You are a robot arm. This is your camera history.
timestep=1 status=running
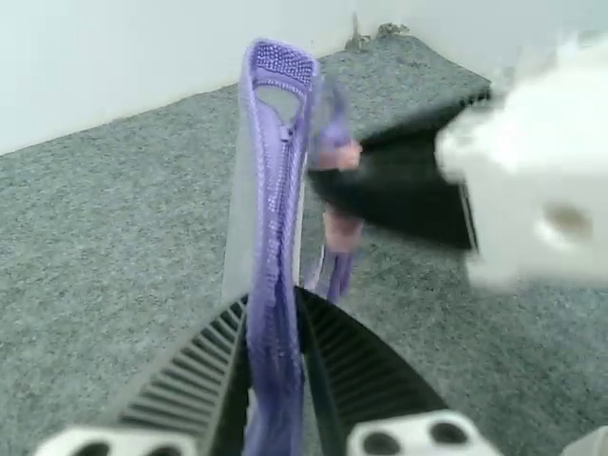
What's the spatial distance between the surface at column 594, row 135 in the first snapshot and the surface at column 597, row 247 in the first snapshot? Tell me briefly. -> 2.3 centimetres
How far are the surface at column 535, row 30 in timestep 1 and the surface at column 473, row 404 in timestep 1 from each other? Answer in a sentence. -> They're about 47.2 centimetres apart.
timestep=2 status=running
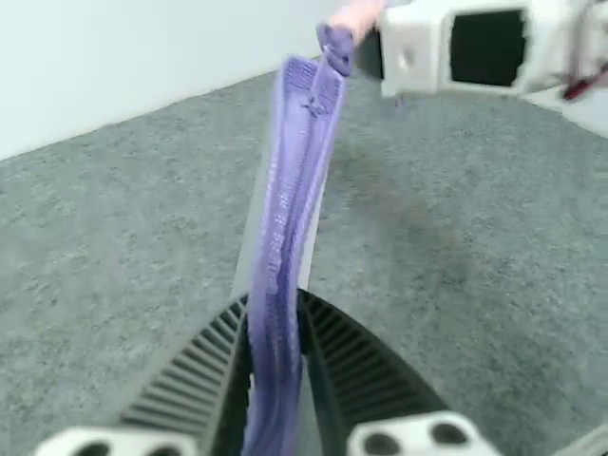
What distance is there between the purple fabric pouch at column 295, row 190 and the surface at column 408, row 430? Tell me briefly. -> About 7.0 centimetres apart.
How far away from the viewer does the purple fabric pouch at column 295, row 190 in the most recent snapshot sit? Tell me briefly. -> About 12.3 centimetres from the camera.
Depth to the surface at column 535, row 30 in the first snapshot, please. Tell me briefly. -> Estimated at 53.5 centimetres.
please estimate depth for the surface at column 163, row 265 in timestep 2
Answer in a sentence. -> That's 35.0 centimetres.
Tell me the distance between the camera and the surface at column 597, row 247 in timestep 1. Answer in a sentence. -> Its depth is about 8.9 centimetres.
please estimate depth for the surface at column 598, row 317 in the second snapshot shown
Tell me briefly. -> About 34.5 centimetres.
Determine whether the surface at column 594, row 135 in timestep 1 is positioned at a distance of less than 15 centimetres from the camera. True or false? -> True.
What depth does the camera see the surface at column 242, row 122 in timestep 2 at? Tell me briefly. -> Approximately 49.7 centimetres.
